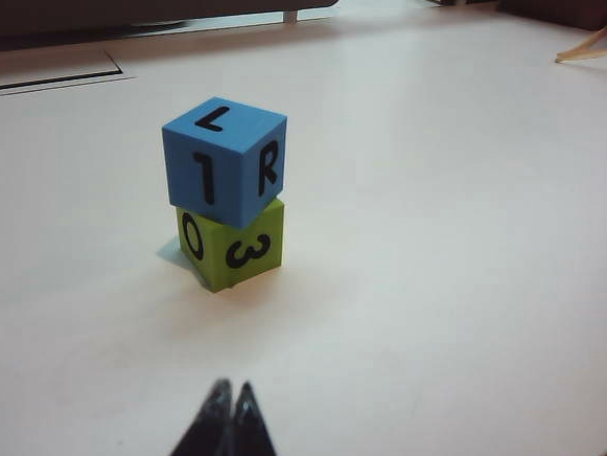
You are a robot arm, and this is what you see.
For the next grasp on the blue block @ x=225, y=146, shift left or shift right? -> Pretty sure it's left.
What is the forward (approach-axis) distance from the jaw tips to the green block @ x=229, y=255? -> I'd say 16.9 centimetres.
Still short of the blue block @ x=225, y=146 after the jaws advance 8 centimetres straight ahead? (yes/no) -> yes
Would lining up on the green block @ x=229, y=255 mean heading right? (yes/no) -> no
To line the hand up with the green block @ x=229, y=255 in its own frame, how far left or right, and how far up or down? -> The gripper should go 2.4 centimetres left and 8.1 centimetres down.
